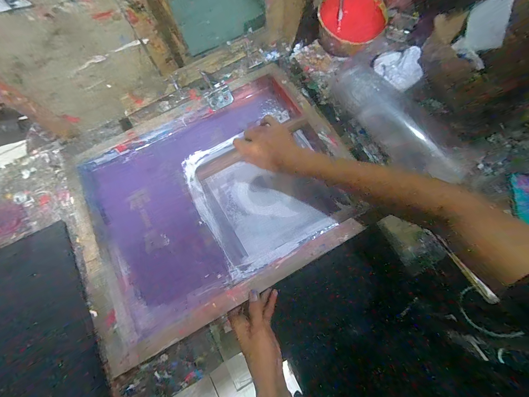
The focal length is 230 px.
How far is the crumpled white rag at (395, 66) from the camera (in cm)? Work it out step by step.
Endpoints: (373, 68), (422, 68)
Physical size ≈ 12.4 cm
Size in pixels = 422 − 373 = 49 px
Distance from the camera = focal length × physical size ÷ size in pixels = 230 × 12.4 ÷ 49 = 58.2 cm
